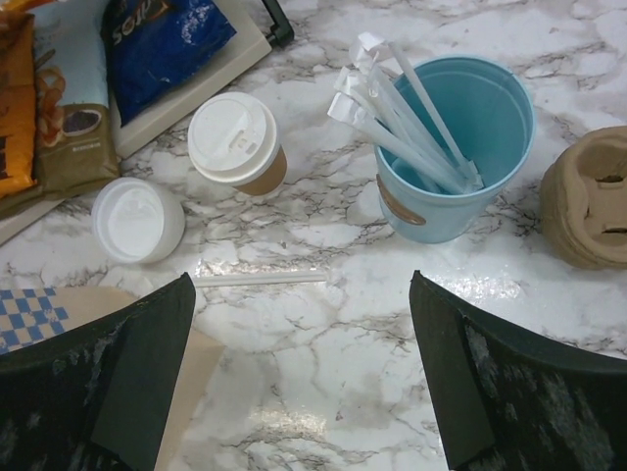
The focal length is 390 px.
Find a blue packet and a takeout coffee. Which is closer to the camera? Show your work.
Blue packet: at (160, 41), depth ~ 41.1 cm
Takeout coffee: at (236, 151), depth ~ 34.4 cm
Comparison: 34.4 < 41.1
Answer: takeout coffee
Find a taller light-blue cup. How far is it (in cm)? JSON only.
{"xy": [484, 105], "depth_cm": 29.5}
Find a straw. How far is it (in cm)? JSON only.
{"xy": [312, 275], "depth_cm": 41.1}
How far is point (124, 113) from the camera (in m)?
0.458
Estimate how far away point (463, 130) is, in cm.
33.1
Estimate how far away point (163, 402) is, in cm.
11.9
